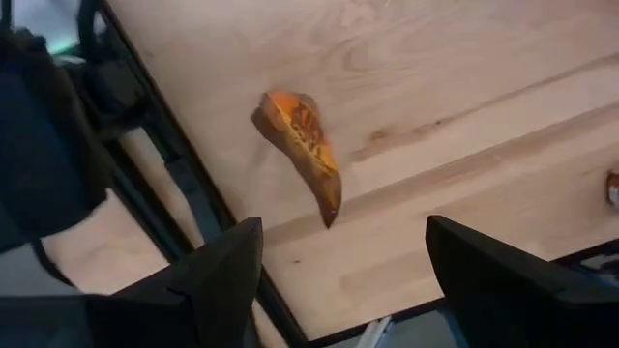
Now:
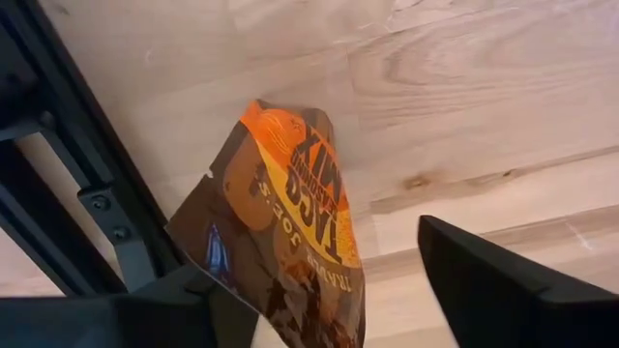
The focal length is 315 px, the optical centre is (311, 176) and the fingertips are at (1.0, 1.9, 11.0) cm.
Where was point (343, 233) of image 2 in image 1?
[325, 152]
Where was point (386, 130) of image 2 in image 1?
[350, 101]
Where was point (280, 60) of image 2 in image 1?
[278, 66]
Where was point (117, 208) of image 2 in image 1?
[189, 171]
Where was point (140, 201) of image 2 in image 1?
[200, 169]
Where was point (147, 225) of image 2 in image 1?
[206, 184]
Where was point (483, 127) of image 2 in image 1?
[413, 92]
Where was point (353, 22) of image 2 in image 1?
[320, 38]
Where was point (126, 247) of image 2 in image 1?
[195, 199]
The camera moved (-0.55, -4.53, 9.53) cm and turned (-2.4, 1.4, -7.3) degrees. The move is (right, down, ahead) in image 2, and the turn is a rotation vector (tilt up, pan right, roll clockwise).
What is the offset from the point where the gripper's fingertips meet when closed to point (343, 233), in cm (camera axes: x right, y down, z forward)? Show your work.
Match in image 1: (325, 152)
Lens distortion: small
Without the rotation = (325, 152) rotated by (2.4, -1.4, 7.3) degrees = (321, 140)
Parallax in y = 140 - 233 = -93 px
Pixels from centre = 140 - 176 = -36 px
Depth = (focal length · move down - pixels from centre · move ahead) / parallax = (315 · (-4.53) - (-36) · 9.53) / (-93) = (-1426.95 - (-343.08)) / (-93) = -1083.87 / (-93) = 11.7 cm
Right of the camera = (x - centre x) · depth / focal length = (343 - 311) · 11.7 / 315 = 1.2 cm
Down from the camera = (y - centre y) · depth / focal length = (233 - 176) · 11.7 / 315 = 2.1 cm
Offset = (right, down, depth) - fingertips = (1.2, 2.1, 11.7) - (1.0, 1.9, 11.0) = (0.2, 0.2, 0.7) cm
Is that point where the fingertips would close? maybe
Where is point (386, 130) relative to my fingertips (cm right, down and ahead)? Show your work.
Match in image 1: (350, 101)
Lens distortion: small
Without the rotation = (350, 101) rotated by (2.4, -1.4, 7.3) degrees = (353, 92)
Parallax in y = 92 - 130 = -38 px
Pixels from centre = 92 - 176 = -84 px
Depth = (focal length · move down - pixels from centre · move ahead) / parallax = (315 · (-4.53) - (-84) · 9.53) / (-38) = (-1426.95 - (-800.52)) / (-38) = -626.43 / (-38) = 16.5 cm
Right of the camera = (x - centre x) · depth / focal length = (386 - 311) · 16.5 / 315 = 3.9 cm
Down from the camera = (y - centre y) · depth / focal length = (130 - 176) · 16.5 / 315 = -2.4 cm
Offset = (right, down, depth) - fingertips = (3.9, -2.4, 16.5) - (1.0, 1.9, 11.0) = (2.9, -4.3, 5.5) cm
Is that point where the fingertips would close? no
